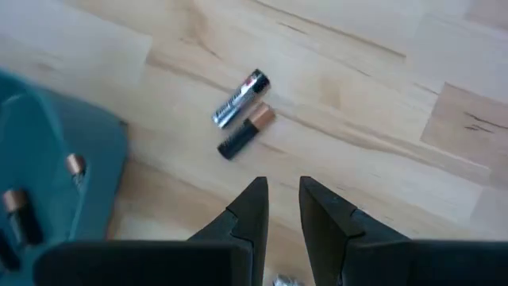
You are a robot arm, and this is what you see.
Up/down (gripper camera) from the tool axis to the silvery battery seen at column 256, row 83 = Up.
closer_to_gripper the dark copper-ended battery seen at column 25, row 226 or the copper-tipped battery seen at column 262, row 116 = The copper-tipped battery.
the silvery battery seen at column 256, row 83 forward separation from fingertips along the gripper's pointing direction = 10 centimetres.
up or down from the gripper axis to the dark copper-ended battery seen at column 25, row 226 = Move down.
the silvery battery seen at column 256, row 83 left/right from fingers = Left: 1 centimetre.
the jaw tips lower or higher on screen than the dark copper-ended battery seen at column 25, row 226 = Higher.
